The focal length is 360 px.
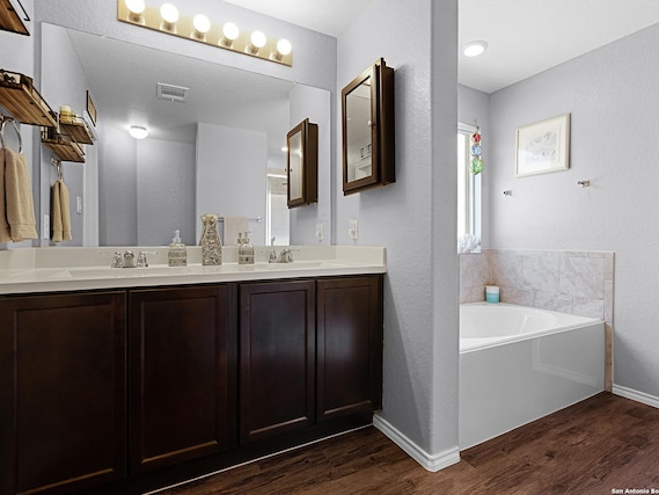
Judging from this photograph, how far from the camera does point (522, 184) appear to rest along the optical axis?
10.1 feet

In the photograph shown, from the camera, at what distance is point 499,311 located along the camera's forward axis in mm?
2990

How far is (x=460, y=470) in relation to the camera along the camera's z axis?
1.64m

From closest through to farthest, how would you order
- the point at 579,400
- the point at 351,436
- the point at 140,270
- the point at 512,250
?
the point at 140,270 → the point at 351,436 → the point at 579,400 → the point at 512,250

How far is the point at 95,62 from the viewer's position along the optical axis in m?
1.84

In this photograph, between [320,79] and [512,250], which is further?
[512,250]

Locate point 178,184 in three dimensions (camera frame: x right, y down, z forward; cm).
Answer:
(-81, -34, 198)

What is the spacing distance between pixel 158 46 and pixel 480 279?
2978 mm

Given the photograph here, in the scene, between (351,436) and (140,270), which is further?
(351,436)

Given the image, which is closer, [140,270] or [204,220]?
[140,270]

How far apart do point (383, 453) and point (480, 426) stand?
1.71ft

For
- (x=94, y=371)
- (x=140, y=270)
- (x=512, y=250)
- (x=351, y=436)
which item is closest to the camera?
(x=94, y=371)

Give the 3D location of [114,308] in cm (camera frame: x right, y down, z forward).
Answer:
(-80, 23, 137)

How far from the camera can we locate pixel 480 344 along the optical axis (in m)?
1.87

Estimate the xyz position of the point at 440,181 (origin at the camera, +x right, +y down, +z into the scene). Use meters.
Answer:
(0.52, -0.31, 1.67)

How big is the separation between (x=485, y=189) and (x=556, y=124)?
768 mm

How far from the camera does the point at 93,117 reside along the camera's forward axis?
1.84 meters

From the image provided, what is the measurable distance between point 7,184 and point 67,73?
759mm

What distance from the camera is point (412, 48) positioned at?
69.3 inches

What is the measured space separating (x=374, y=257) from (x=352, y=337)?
455mm

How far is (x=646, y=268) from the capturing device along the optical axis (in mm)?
2281

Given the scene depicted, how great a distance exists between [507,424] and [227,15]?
276 centimetres

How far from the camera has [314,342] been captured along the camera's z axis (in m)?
1.79
